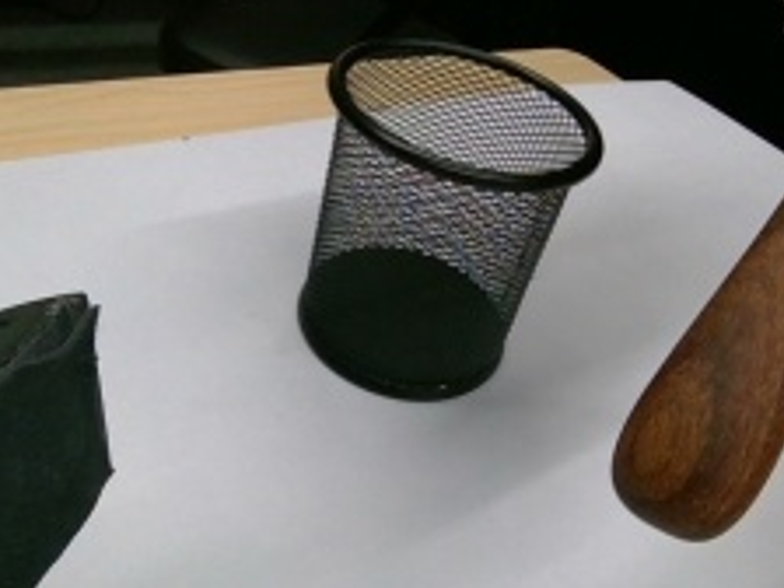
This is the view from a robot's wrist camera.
Width-wise, the cup comes in at 76 millimetres.
